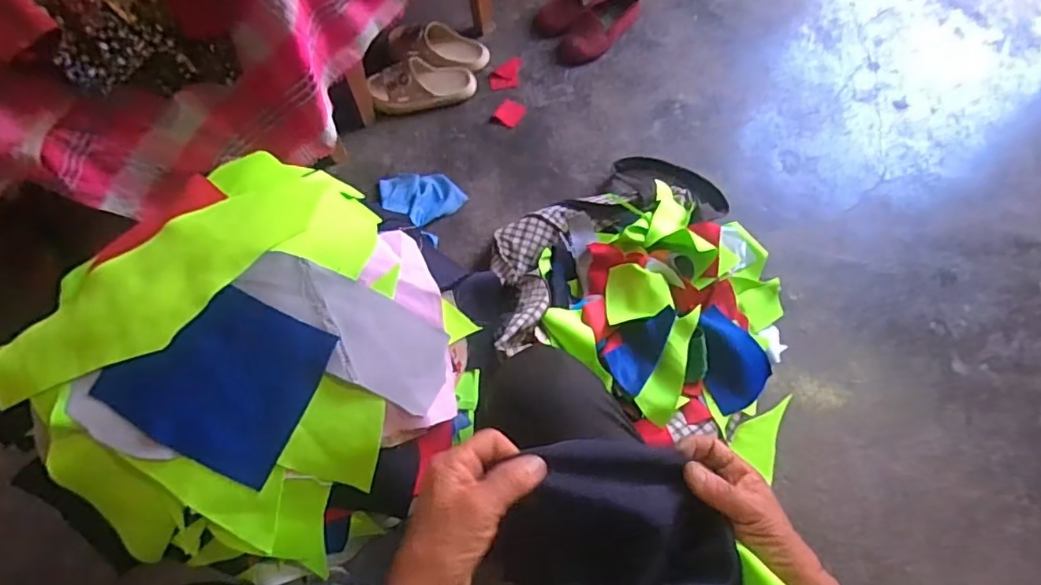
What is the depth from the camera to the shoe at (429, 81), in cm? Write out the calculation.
Edges: (370, 94), (473, 73)
Actual size across the line of sight ≈ 20.7 cm
Size in pixels = sqrt((473 - 370)^2 + (94 - 73)^2) = 105 px
Focal length ≈ 560 px
Depth = focal length * actual size / size in pixels = 560 * 20.7 / 105 = 110.4 cm
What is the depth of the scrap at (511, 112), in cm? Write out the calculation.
Edges: (516, 101), (501, 125)
Actual size across the line of sight ≈ 5.7 cm
Size in pixels = sqrt((516 - 501)^2 + (125 - 101)^2) = 28 px
Depth = focal length * actual size / size in pixels = 560 * 5.7 / 28 = 114.0 cm
